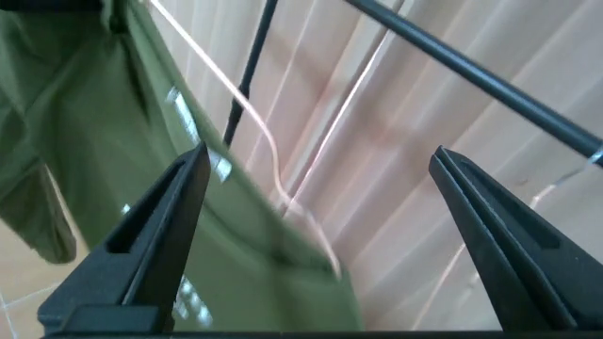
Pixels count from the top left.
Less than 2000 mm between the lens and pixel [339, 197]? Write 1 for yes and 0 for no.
1

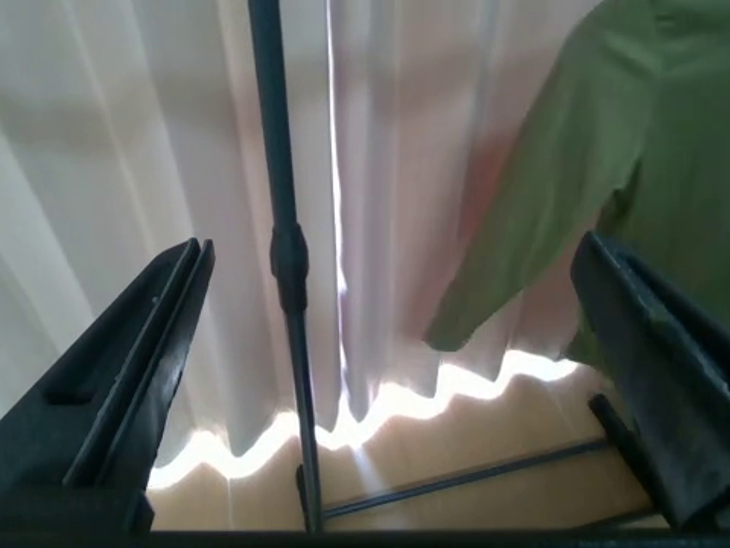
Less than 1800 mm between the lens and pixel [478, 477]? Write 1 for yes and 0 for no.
1

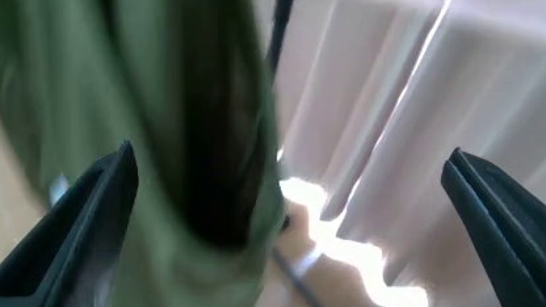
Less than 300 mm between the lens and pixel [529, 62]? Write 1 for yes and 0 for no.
0

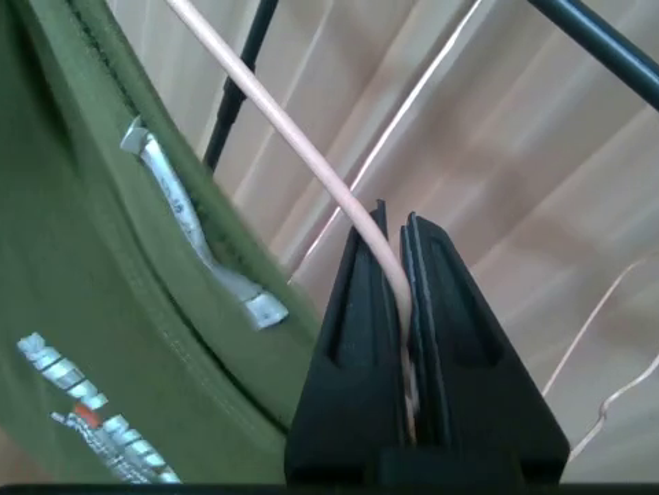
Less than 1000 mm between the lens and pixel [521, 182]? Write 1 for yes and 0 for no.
1

